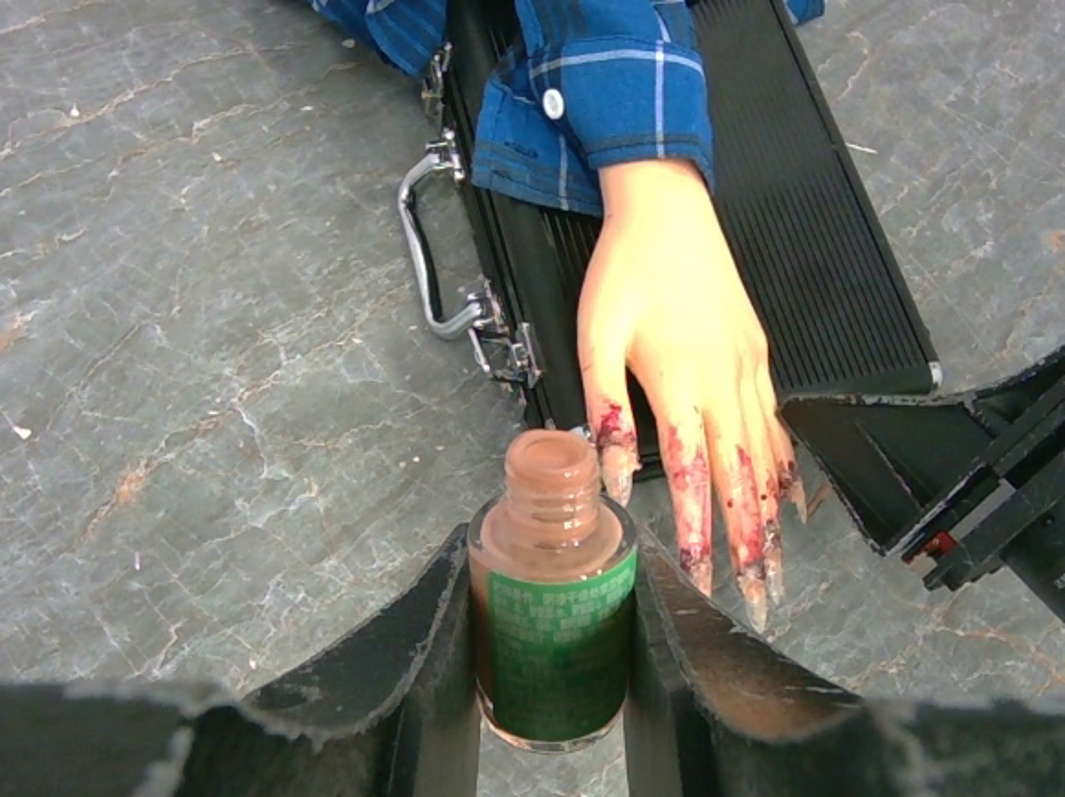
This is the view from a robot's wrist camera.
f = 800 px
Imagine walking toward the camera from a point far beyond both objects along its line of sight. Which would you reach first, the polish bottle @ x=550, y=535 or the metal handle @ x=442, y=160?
the metal handle
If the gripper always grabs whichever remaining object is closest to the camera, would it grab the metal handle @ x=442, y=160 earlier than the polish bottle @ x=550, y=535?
no
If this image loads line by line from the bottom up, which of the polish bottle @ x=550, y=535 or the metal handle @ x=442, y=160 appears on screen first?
the polish bottle
